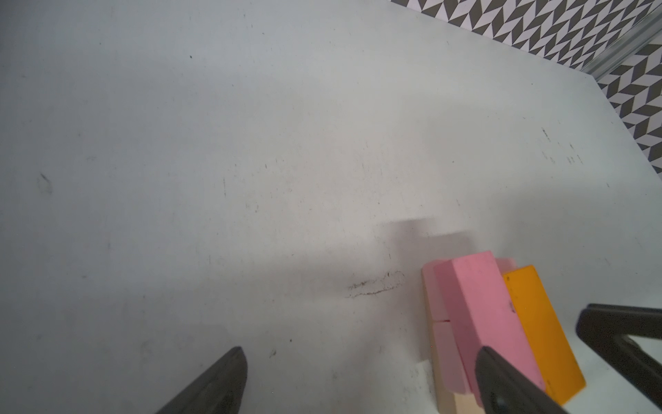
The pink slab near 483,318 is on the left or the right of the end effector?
right

